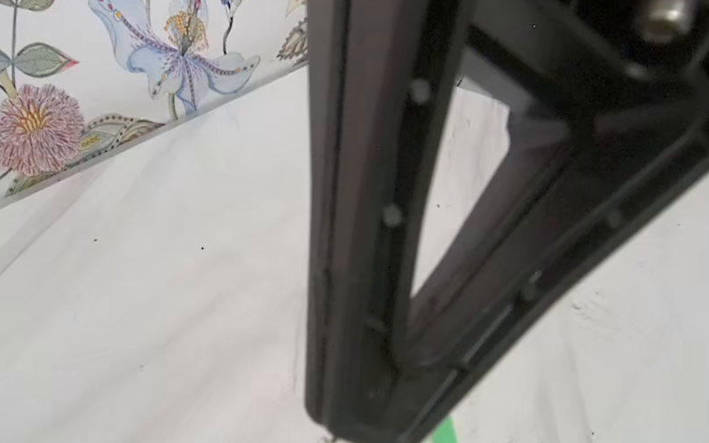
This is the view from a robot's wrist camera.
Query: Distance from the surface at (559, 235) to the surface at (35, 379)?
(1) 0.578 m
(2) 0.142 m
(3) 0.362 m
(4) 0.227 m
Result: 3
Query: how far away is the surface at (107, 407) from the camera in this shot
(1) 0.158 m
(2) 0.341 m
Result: 2
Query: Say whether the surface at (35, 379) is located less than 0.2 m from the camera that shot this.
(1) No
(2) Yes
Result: 1
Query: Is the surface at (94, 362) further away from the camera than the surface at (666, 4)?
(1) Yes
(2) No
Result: 1
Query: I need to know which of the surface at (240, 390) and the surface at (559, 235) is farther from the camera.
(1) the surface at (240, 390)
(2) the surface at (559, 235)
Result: 1
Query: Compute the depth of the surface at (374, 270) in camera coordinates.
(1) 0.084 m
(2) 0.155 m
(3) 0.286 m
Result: 1
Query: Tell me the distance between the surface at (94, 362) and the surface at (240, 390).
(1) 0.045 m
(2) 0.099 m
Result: 2
